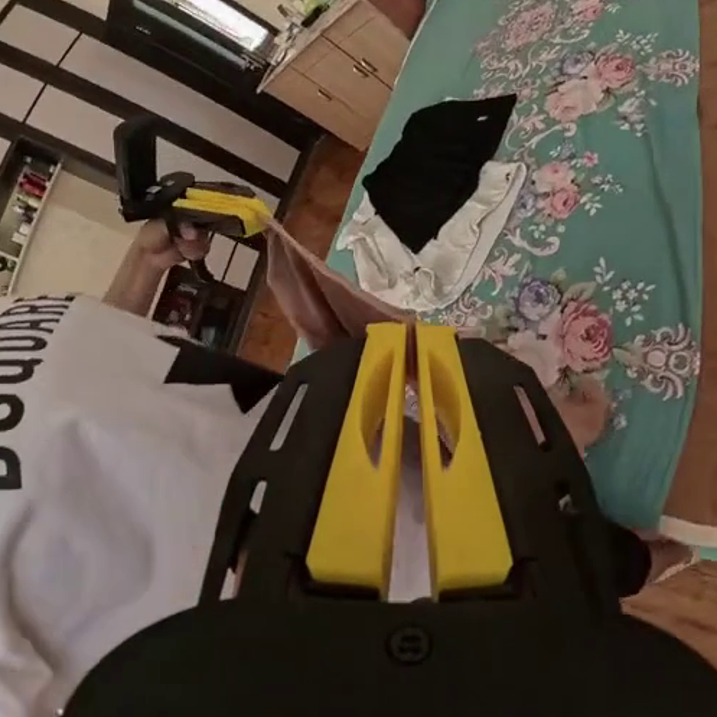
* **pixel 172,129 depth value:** 121.5 in
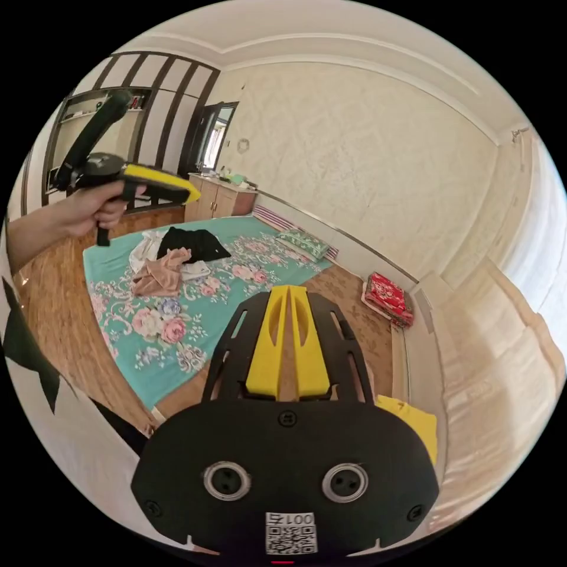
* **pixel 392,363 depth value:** 41.4 in
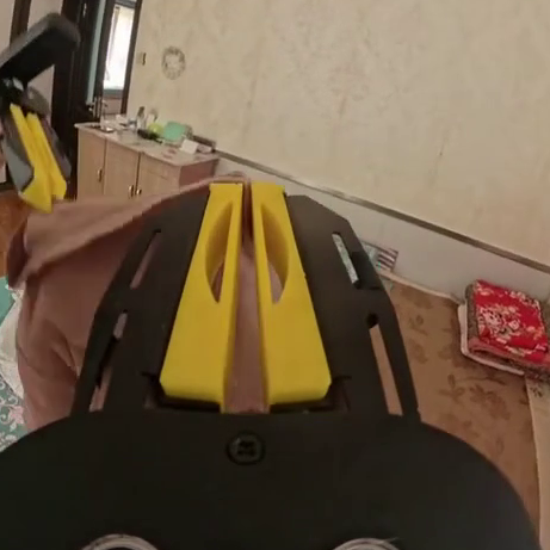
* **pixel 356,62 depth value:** 69.8 in
